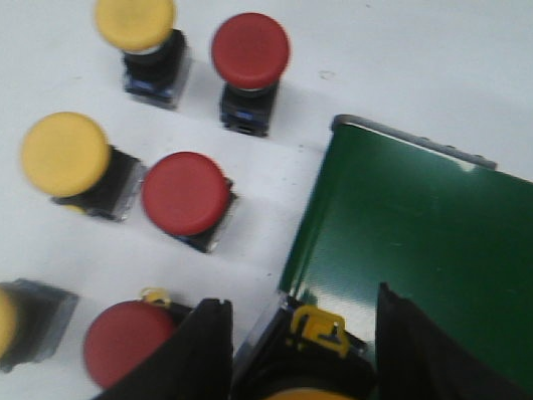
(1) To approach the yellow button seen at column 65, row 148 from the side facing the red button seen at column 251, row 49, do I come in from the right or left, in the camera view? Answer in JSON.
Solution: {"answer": "right"}
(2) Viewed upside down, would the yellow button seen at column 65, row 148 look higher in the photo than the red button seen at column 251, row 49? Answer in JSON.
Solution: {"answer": "yes"}
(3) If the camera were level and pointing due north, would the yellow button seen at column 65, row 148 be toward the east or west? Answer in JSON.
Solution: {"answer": "west"}
